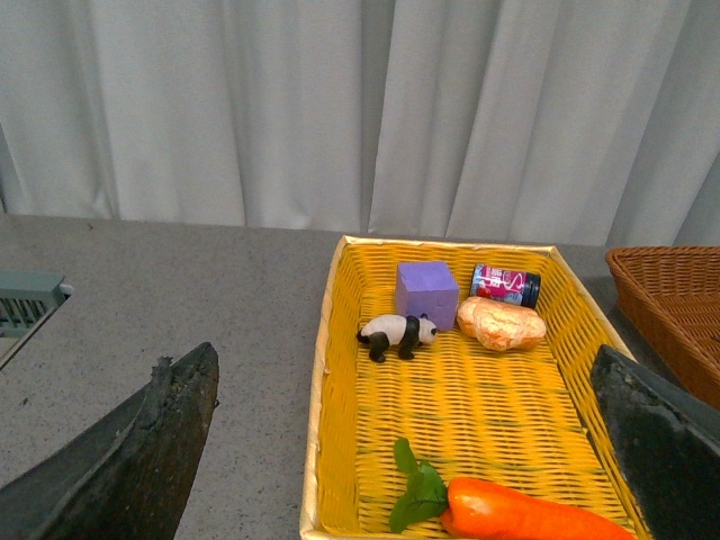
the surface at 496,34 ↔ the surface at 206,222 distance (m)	0.498
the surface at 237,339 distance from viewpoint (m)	0.510
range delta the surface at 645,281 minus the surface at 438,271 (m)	0.084
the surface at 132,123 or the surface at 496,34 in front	surface at 496,34
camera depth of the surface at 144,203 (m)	0.711
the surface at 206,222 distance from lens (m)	0.725
